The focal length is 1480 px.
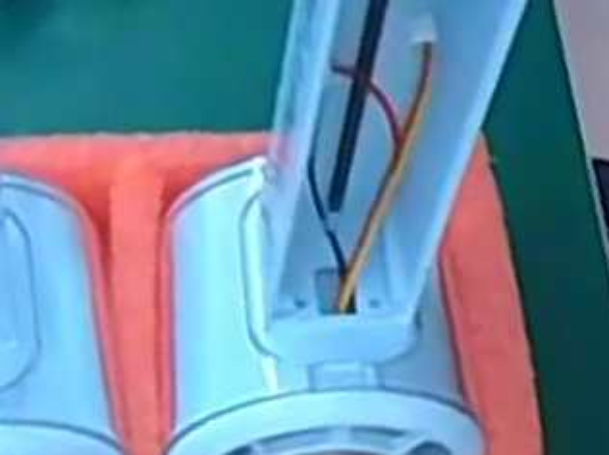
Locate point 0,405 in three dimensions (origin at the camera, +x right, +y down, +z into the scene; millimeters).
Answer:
(-49, 29, 239)

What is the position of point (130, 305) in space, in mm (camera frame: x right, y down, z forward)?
(-33, 15, 280)

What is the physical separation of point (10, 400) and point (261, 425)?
4.1cm

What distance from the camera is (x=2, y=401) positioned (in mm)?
239

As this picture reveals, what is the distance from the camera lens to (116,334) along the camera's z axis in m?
0.278

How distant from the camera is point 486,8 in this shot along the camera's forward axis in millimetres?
194

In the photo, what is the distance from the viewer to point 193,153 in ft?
0.973

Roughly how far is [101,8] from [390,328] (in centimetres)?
15.8

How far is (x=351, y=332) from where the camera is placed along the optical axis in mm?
251

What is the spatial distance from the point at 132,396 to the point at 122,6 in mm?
139

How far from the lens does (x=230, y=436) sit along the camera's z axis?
248 mm

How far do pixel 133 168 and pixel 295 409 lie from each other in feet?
0.237

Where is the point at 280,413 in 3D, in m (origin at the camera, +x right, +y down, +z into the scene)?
(-0.004, 0.031, 0.245)

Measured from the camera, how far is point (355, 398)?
0.805 feet

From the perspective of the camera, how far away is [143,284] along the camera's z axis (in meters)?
0.282

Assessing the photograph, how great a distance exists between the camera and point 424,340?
254mm
